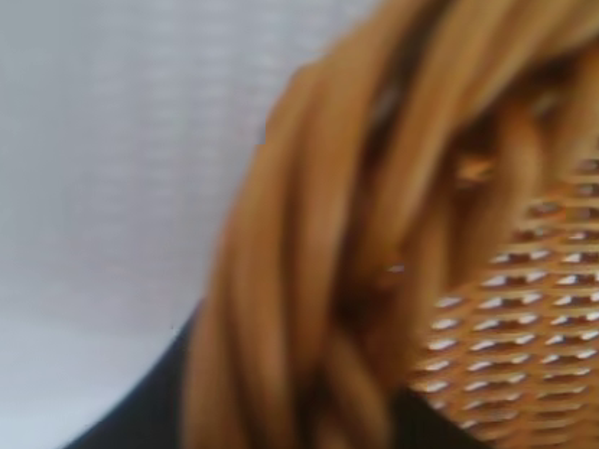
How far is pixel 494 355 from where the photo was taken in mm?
164

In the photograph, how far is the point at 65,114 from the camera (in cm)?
16.7

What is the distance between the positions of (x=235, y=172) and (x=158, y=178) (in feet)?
0.065

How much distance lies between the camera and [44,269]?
183 millimetres

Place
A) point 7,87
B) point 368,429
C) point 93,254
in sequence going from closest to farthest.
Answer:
1. point 368,429
2. point 7,87
3. point 93,254

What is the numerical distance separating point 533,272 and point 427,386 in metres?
0.033

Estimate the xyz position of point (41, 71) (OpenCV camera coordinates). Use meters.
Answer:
(-0.057, -0.034, 0.161)

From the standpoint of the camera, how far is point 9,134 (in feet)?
0.542

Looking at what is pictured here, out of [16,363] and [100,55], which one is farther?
[16,363]

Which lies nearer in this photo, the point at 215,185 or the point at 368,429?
the point at 368,429

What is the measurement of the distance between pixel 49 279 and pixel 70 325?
15 mm

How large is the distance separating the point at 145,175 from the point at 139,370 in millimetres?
59

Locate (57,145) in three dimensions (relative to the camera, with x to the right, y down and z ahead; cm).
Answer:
(-5.6, -1.8, 17.0)

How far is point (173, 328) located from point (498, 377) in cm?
8.6

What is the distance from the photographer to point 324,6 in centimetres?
17.5

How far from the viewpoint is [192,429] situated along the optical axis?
7.9 cm

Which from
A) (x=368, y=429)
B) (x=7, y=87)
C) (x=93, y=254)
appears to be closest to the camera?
(x=368, y=429)

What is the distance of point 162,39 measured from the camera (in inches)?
6.57

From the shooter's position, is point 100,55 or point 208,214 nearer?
point 100,55

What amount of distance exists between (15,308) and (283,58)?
9.1cm

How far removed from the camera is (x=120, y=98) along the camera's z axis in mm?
170

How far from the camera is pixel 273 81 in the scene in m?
0.180

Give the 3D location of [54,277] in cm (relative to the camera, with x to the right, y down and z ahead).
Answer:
(-6.1, 1.3, 18.5)
